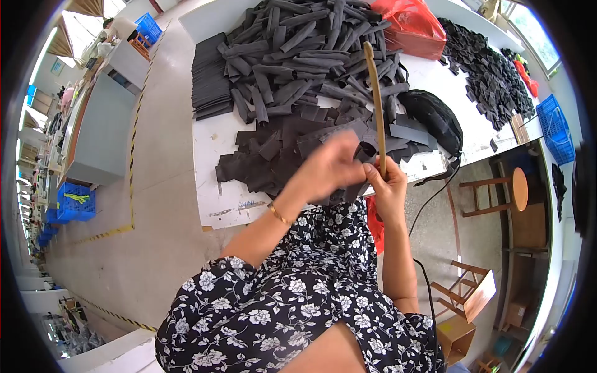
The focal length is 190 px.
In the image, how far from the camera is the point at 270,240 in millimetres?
342

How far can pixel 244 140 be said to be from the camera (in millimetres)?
563

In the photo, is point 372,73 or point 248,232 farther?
point 248,232

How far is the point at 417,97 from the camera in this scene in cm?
50.7

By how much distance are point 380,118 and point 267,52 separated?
0.488 metres

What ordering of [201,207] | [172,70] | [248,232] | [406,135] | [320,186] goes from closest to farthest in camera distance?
[320,186] → [248,232] → [406,135] → [201,207] → [172,70]

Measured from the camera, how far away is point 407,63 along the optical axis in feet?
1.970

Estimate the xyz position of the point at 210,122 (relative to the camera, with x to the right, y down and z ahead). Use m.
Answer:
(-0.306, -0.234, 0.599)

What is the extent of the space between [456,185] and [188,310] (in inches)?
71.10

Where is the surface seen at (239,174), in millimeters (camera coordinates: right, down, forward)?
(-167, -42, 541)

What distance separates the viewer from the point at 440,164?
504 mm

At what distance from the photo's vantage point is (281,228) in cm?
33.4

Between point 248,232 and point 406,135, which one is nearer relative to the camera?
point 248,232

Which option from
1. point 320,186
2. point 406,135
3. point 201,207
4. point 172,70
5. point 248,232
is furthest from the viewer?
point 172,70

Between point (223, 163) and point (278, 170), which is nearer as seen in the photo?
point (278, 170)

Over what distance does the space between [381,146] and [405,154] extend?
306 millimetres

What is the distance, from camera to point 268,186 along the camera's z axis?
0.523 meters

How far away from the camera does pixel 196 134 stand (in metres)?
0.598

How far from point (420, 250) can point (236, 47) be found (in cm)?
160.3

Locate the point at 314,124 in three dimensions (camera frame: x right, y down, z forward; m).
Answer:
(0.047, -0.173, 0.489)

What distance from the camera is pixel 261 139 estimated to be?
543 millimetres

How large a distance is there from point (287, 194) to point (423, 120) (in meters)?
0.535

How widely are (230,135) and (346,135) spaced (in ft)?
1.311
